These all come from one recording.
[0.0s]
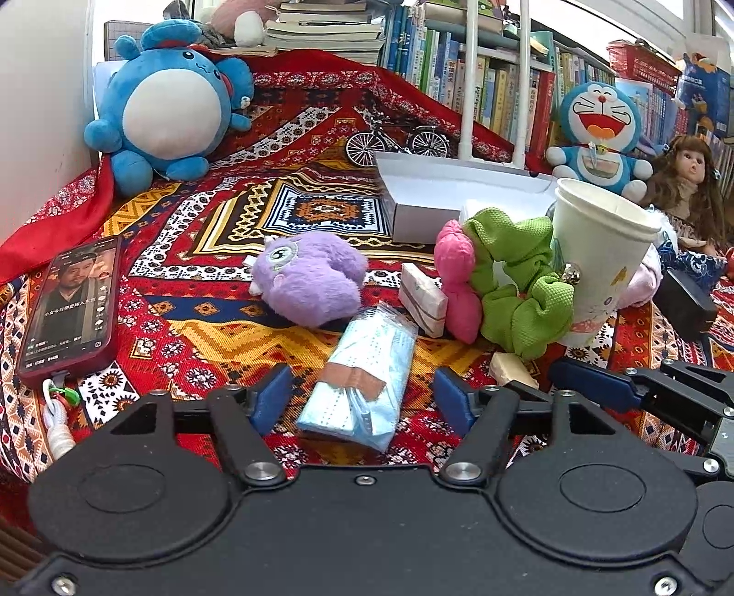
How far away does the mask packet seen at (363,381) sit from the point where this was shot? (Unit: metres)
Looks like 0.143 m.

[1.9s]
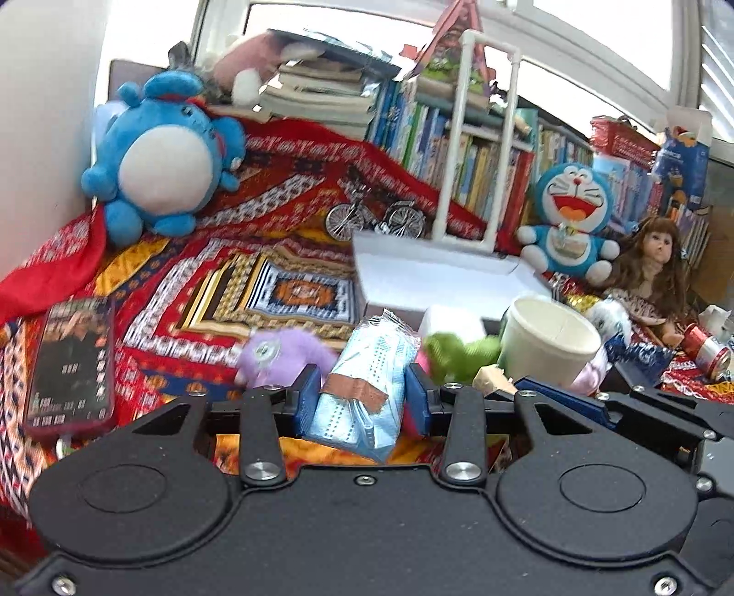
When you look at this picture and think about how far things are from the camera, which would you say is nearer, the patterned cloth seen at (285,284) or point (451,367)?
It's point (451,367).

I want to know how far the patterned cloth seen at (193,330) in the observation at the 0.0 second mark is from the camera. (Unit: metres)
Estimated at 0.183 m.

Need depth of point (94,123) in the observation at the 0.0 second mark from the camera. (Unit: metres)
Estimated at 0.284 m.

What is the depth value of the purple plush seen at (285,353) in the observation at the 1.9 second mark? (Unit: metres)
Somewhere near 0.232 m.

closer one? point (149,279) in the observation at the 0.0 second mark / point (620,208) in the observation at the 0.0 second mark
Point (620,208) in the observation at the 0.0 second mark, it seems.

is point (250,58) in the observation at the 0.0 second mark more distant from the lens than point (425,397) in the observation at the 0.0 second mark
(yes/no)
Yes

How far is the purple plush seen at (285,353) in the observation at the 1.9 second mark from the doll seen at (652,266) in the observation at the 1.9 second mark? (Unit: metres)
Approximately 0.670 m.

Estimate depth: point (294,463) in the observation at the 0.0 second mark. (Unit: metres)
0.128 m.

